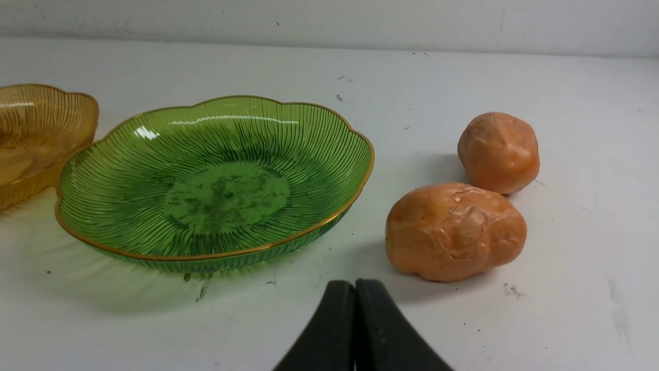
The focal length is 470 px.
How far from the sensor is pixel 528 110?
55.9 cm

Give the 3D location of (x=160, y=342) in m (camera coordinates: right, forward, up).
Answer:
(-0.109, 0.285, -0.091)

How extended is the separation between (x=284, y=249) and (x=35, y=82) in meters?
0.54

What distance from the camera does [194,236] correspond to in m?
0.36

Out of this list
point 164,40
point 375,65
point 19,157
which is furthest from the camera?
point 164,40

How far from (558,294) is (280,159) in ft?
0.88

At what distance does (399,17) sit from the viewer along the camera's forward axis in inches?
28.65

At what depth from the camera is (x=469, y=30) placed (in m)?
0.73

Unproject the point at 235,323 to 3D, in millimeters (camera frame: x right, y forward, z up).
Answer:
(-66, 297, -82)

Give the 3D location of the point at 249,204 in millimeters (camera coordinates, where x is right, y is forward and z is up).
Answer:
(-77, 398, -9)

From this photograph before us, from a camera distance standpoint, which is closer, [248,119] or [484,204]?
[484,204]

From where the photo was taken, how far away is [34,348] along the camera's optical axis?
283 mm

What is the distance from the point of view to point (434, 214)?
295 millimetres

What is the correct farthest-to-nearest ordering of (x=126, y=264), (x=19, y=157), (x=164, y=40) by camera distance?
(x=164, y=40) > (x=19, y=157) > (x=126, y=264)

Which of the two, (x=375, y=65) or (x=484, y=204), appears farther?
(x=375, y=65)

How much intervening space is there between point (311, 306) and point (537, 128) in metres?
0.35

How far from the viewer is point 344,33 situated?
2.474ft

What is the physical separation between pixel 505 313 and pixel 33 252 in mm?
343

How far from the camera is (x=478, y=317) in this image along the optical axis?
0.982 ft

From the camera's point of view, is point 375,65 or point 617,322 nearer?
point 617,322

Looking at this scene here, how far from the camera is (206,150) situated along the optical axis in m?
0.46

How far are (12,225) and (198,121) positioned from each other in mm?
181

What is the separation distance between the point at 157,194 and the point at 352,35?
1.531 feet
